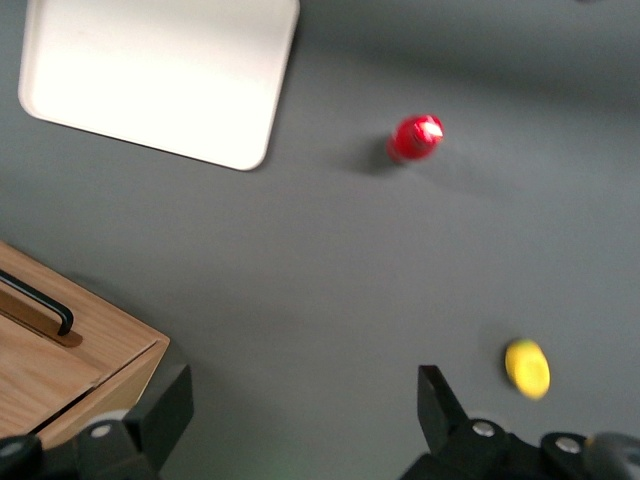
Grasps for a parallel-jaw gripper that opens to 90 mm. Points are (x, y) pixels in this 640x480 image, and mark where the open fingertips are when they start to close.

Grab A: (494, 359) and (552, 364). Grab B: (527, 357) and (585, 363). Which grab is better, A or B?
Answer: A

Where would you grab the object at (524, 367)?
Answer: [[495, 368], [549, 360]]

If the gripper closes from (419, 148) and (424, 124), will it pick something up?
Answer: No

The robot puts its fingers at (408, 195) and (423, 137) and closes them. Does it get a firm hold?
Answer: No

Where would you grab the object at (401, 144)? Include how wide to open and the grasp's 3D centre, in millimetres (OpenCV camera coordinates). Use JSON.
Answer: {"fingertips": [[416, 166], [428, 106]], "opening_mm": 69, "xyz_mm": [113, -120, 444]}

